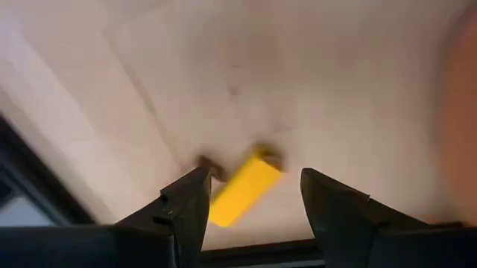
Compute the distance along the gripper's forward axis from the finger tips to the yellow block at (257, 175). In inches, please.
1.8 in along the approach axis.
